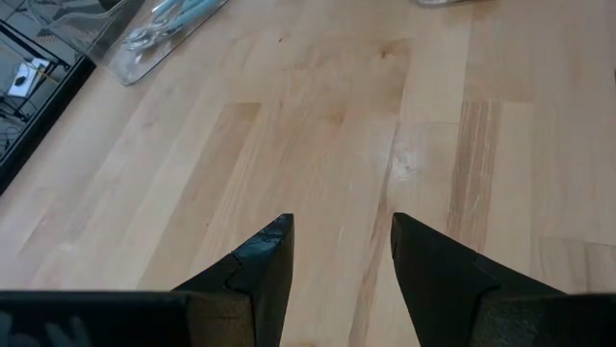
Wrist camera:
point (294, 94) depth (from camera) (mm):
311
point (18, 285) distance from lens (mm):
311
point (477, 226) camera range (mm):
195
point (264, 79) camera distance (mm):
339
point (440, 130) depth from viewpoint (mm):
237
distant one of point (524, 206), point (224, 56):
point (224, 56)
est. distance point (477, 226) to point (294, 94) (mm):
202
